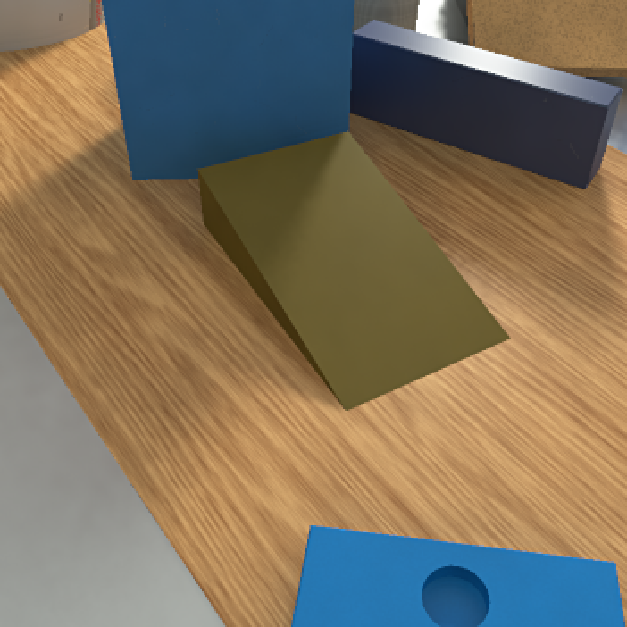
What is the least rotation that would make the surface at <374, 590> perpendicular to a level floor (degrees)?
90
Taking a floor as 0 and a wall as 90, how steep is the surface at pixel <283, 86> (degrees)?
90
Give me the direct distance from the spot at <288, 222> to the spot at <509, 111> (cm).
13.3
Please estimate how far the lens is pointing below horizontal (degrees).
42
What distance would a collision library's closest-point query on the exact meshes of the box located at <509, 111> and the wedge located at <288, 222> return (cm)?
6.1
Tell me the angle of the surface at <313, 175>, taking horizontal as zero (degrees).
13
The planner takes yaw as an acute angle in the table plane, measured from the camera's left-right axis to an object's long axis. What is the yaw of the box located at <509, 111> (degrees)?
33
